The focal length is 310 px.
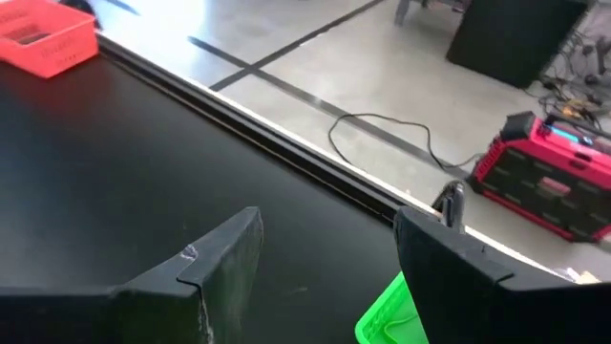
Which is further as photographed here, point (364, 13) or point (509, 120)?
point (364, 13)

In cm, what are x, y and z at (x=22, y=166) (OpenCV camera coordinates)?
(-31.4, -0.6, 34.1)

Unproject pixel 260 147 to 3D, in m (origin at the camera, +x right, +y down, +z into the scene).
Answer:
(-0.058, -0.032, 0.400)

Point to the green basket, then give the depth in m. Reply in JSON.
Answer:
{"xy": [391, 315], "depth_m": 0.260}

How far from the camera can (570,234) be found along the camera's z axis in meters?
1.373

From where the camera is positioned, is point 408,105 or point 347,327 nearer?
point 347,327

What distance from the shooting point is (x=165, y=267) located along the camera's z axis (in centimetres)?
6.5

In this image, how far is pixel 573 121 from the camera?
1333 mm

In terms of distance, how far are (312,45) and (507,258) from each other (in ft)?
7.993

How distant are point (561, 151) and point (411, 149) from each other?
62.7 cm

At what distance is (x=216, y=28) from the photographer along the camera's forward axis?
92.44 inches

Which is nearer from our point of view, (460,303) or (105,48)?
(460,303)

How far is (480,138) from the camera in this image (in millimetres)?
1780

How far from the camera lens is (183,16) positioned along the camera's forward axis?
2.419 metres

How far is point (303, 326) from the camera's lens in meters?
0.266

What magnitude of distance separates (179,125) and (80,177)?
0.416ft

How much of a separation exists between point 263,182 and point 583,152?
1.435m

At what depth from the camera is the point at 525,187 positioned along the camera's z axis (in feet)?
4.486
